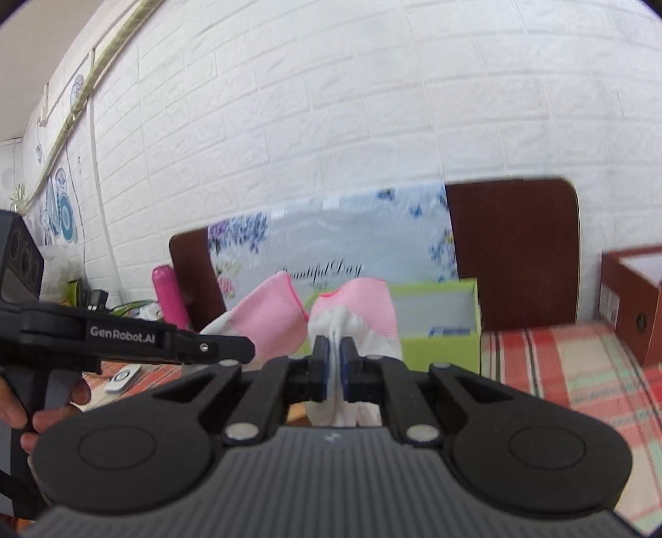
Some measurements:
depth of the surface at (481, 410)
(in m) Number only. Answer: 0.059
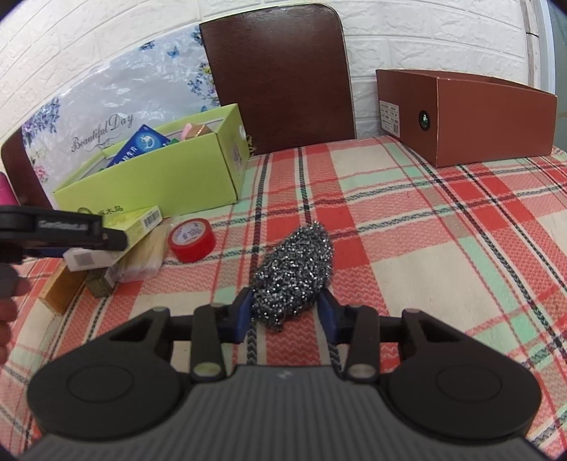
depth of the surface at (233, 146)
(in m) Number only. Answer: 0.309
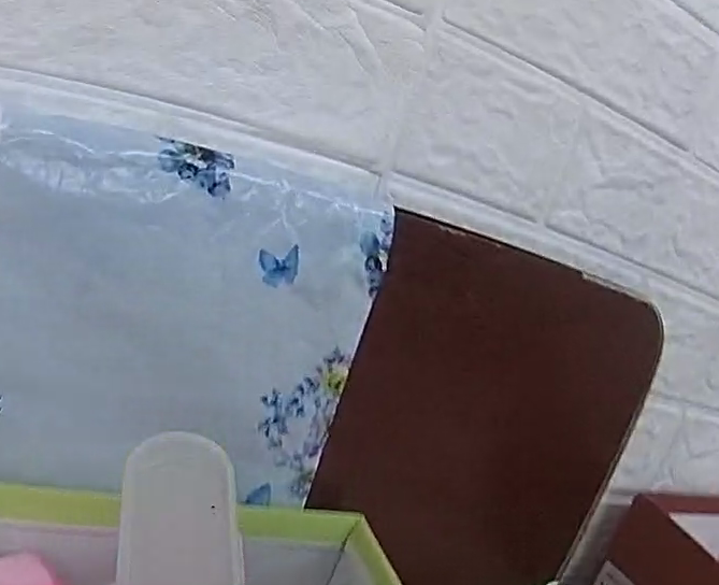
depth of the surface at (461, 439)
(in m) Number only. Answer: 0.418
